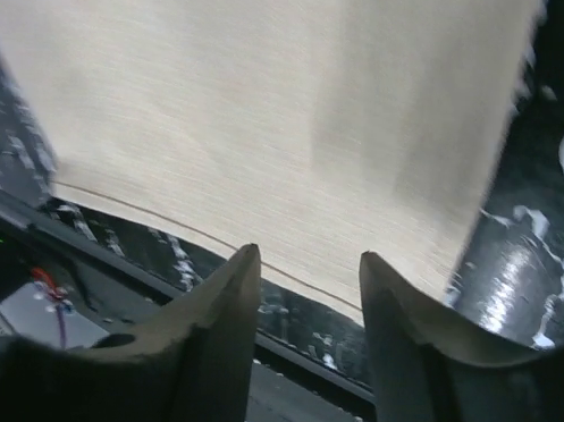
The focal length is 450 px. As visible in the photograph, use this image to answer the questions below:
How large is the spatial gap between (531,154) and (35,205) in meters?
0.408

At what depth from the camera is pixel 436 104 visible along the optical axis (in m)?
0.138

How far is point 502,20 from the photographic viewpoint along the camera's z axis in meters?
0.114

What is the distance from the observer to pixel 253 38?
6.35 inches

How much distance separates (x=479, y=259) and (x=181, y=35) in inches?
5.79

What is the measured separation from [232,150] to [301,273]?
0.073 m

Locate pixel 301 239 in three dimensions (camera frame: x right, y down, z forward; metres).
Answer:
(0.009, 0.014, 0.212)

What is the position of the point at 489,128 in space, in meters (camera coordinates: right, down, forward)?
(0.065, -0.026, 0.133)

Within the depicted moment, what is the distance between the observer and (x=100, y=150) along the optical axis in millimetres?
263

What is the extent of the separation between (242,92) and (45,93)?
15.6 centimetres

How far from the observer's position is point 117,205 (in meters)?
0.288

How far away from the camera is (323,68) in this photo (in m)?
0.153

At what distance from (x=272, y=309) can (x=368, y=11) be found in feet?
0.628

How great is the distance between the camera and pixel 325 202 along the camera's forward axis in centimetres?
18.9

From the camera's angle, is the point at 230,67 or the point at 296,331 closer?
the point at 230,67

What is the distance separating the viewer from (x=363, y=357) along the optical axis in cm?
25.2

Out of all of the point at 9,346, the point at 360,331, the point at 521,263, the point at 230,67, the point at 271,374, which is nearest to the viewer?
the point at 9,346

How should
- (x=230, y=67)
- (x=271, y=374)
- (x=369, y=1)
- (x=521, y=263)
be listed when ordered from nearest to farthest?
(x=369, y=1) → (x=521, y=263) → (x=230, y=67) → (x=271, y=374)

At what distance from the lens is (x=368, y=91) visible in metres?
0.148

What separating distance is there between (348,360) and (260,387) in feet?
0.400

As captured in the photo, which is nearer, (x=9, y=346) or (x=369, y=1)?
(x=9, y=346)

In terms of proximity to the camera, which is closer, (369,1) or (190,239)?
(369,1)

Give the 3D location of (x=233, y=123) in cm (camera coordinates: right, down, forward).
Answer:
(-2.1, -3.8, 19.3)
